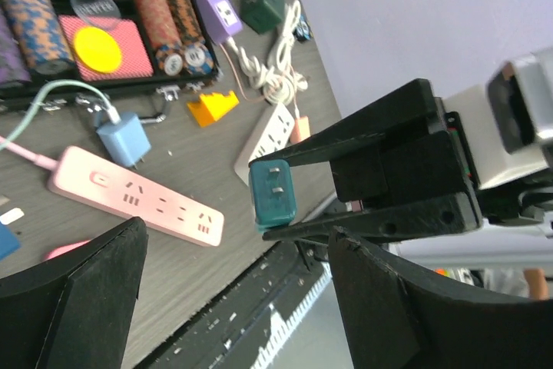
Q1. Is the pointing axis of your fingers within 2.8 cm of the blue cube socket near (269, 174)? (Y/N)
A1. N

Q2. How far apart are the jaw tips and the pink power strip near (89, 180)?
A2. approx 22.0 cm

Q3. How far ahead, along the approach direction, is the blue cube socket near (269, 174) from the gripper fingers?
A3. 6.3 cm along the approach axis.

